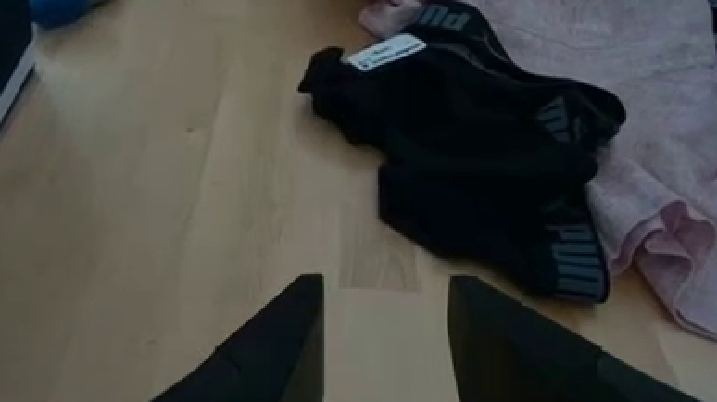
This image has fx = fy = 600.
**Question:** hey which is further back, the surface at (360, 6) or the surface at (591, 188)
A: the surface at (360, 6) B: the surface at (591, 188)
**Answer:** A: the surface at (360, 6)

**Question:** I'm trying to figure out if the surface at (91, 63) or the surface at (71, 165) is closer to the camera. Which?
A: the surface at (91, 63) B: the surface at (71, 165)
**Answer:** B: the surface at (71, 165)

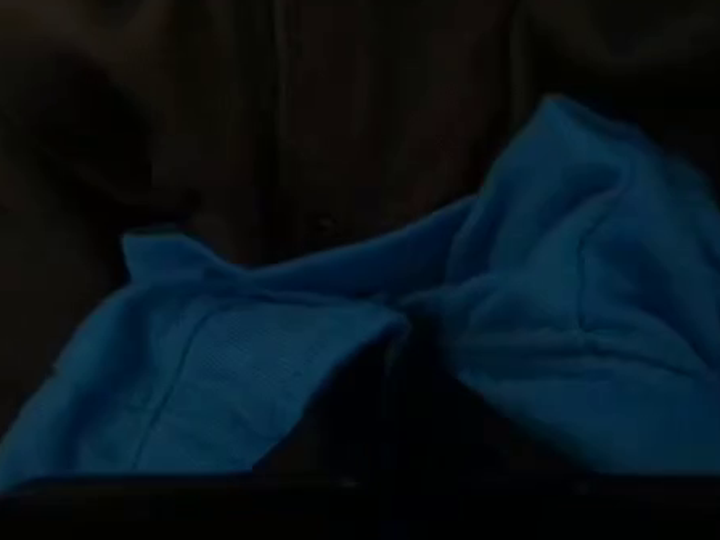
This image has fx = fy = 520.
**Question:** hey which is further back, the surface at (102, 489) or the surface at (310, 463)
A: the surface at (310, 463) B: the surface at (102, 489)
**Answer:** A: the surface at (310, 463)

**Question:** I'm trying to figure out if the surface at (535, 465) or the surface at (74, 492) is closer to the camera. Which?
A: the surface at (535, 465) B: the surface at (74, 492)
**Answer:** B: the surface at (74, 492)

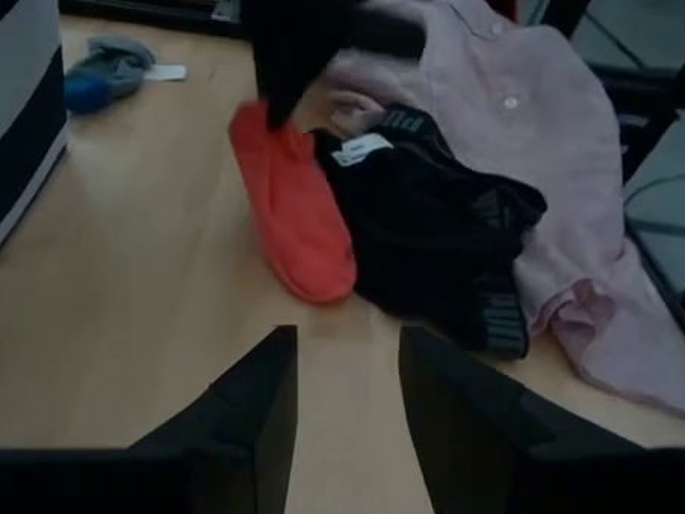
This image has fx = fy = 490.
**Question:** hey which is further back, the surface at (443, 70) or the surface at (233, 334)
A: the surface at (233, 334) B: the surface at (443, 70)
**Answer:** B: the surface at (443, 70)

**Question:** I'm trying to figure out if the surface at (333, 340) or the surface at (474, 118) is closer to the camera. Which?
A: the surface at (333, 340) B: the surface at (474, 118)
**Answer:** A: the surface at (333, 340)

